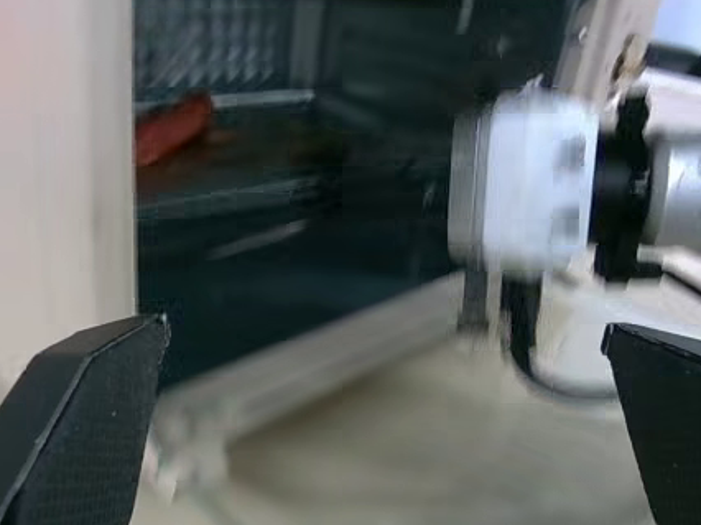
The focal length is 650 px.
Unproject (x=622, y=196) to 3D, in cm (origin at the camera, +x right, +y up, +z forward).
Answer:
(9.8, 2.4, 23.5)

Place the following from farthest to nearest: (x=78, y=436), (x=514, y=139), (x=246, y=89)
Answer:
1. (x=246, y=89)
2. (x=514, y=139)
3. (x=78, y=436)

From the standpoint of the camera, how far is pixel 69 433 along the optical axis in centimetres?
6.5

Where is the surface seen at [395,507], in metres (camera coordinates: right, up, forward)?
(0.018, -0.098, 0.254)

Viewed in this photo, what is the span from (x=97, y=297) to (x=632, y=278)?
0.651 feet

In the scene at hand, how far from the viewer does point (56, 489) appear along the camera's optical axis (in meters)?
0.06

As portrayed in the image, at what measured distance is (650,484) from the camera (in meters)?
0.09

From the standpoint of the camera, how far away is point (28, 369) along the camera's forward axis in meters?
0.07

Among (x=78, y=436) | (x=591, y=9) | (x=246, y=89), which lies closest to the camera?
(x=78, y=436)

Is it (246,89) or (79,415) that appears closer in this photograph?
(79,415)

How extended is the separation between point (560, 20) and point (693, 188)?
113 millimetres

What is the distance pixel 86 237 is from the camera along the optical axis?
170mm

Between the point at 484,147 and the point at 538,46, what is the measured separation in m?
0.13

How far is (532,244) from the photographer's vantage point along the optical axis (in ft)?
0.71

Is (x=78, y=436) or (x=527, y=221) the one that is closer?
(x=78, y=436)

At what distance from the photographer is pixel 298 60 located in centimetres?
44.6

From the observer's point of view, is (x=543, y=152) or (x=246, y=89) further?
(x=246, y=89)

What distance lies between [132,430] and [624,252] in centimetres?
21.2

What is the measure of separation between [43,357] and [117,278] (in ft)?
0.34

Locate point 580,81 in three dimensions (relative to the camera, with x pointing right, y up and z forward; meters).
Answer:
(0.107, 0.085, 0.309)

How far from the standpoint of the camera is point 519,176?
21.2 centimetres

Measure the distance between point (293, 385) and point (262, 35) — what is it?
0.28m

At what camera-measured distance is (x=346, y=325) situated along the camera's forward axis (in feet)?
0.86
